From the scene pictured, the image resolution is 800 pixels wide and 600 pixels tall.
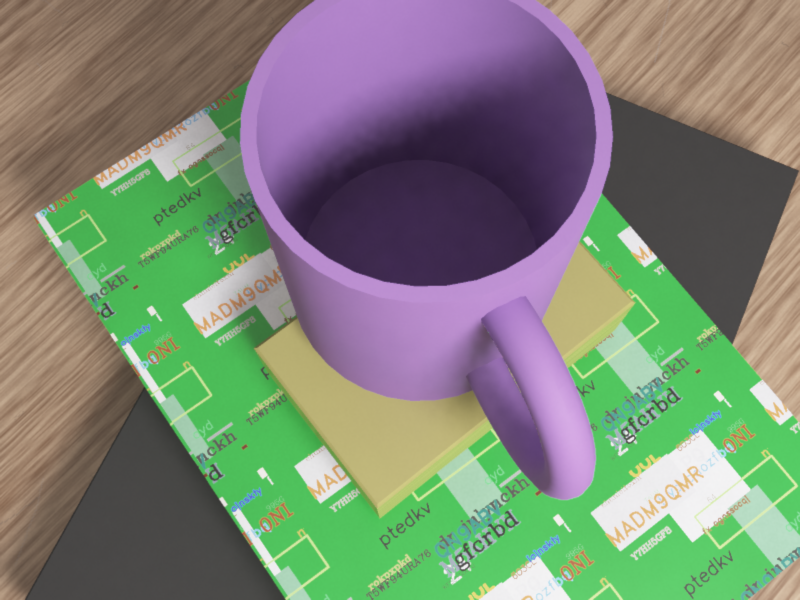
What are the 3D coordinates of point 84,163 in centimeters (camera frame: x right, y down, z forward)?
(-11.8, -5.1, 36.6)

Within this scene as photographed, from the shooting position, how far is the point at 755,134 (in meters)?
0.369

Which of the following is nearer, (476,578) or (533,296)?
(533,296)

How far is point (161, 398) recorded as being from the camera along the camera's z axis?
0.928 feet

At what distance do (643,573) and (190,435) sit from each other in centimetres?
13.2

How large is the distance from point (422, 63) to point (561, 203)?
45 millimetres

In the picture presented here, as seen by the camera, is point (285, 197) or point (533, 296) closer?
point (533, 296)

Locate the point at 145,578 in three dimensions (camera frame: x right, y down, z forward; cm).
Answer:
(-7.6, 8.4, 29.5)

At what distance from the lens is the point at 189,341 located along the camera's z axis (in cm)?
28.8

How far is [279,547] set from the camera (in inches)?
10.64

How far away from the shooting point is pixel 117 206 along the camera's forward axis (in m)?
0.301

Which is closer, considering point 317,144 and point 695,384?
point 317,144

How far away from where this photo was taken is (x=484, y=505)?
10.76 inches

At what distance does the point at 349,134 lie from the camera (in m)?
0.244

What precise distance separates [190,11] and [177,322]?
0.507ft

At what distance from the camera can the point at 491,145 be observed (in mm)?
249

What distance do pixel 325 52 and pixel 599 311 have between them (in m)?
0.104
